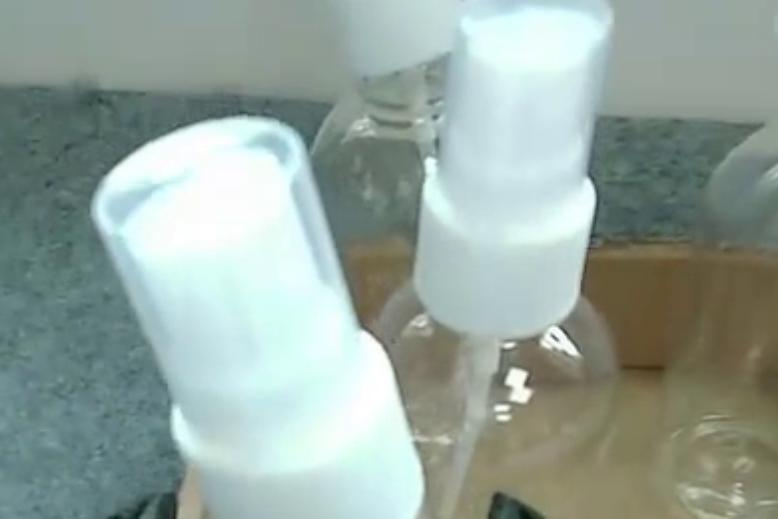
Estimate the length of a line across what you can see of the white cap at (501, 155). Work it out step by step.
Actual size ≈ 1.8 cm
Opposite edges: (443, 148), (587, 167)
Size in pixels = √((587 − 443)² + (167 − 148)²) = 145 px
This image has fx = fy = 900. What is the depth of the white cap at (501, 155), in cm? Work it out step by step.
Distance from the camera = focal length × actual size ÷ size in pixels = 900 × 1.8 ÷ 145 = 11.2 cm
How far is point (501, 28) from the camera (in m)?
0.10
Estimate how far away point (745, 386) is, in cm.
20.5
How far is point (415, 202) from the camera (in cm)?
17.9
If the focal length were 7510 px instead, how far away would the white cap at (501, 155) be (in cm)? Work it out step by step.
Distance from the camera = focal length × actual size ÷ size in pixels = 7510 × 1.8 ÷ 145 = 93.2 cm
